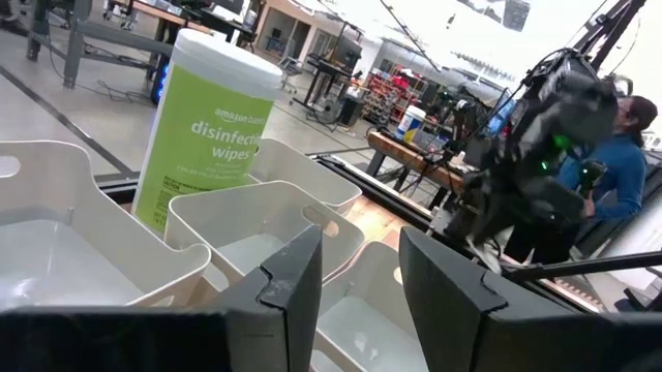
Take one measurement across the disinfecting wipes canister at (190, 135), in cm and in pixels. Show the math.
Physical span ≈ 9.8 cm
Opposite edges: (155, 124), (253, 156)
Span in pixels = √((253 − 155)² + (156 − 124)²) = 103 px
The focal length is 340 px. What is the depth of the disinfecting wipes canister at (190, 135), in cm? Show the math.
Distance from the camera = focal length × physical span ÷ span in pixels = 340 × 9.8 ÷ 103 = 32.3 cm
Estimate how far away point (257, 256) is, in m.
0.41
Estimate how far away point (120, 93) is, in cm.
320.3
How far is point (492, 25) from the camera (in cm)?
444.4
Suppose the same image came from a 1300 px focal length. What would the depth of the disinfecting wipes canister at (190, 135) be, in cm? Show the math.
Distance from the camera = focal length × physical span ÷ span in pixels = 1300 × 9.8 ÷ 103 = 123.7 cm
